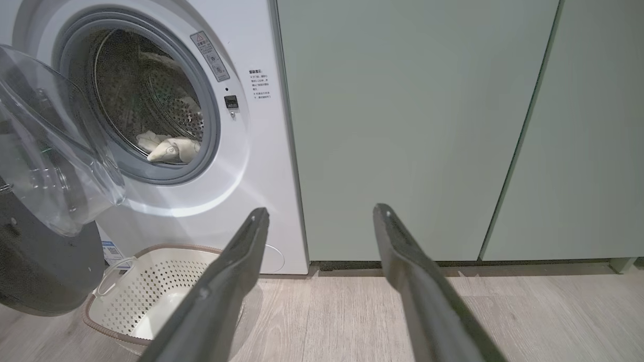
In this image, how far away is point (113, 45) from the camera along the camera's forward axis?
500 millimetres

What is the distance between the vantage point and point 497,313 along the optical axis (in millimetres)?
575

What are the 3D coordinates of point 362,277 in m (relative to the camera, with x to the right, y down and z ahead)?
(0.109, 0.258, 0.684)

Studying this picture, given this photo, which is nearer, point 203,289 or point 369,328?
point 203,289

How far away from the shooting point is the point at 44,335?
1.936 feet

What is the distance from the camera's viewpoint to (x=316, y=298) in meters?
0.632

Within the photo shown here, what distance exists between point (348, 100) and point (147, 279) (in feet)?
2.095

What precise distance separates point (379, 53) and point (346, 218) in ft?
1.075

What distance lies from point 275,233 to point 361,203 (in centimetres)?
21.4

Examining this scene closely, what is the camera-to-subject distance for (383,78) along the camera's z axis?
408 millimetres

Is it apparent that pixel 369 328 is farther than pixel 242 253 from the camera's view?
Yes

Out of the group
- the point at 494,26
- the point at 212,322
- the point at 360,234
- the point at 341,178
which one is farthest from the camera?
the point at 360,234

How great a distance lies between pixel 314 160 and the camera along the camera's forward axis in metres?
0.487

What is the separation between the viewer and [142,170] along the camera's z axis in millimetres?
569

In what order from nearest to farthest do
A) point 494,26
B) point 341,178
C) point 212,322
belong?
point 212,322 → point 494,26 → point 341,178

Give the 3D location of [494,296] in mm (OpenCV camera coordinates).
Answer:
(423, 284, 614)

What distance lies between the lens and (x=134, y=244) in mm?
652

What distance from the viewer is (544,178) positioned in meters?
0.488

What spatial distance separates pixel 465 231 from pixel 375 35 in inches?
17.63

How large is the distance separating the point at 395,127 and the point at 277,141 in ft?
0.703

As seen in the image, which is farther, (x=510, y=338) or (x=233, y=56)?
(x=510, y=338)

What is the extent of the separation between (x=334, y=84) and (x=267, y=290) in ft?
1.737

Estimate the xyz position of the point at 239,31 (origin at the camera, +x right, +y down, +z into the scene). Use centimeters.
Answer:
(-12.5, -22.8, 38.1)
